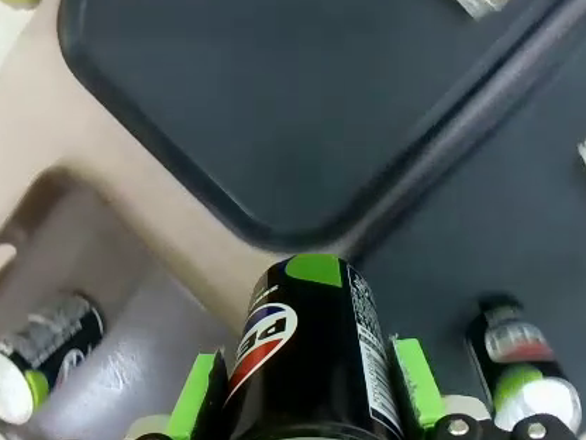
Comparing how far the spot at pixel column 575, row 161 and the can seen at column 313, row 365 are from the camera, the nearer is the can seen at column 313, row 365.
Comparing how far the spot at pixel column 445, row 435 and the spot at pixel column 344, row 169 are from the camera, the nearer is the spot at pixel column 445, row 435.
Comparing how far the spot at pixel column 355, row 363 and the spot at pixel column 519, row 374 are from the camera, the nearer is the spot at pixel column 355, row 363.
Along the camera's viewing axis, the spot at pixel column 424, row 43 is 31.0 centimeters out.
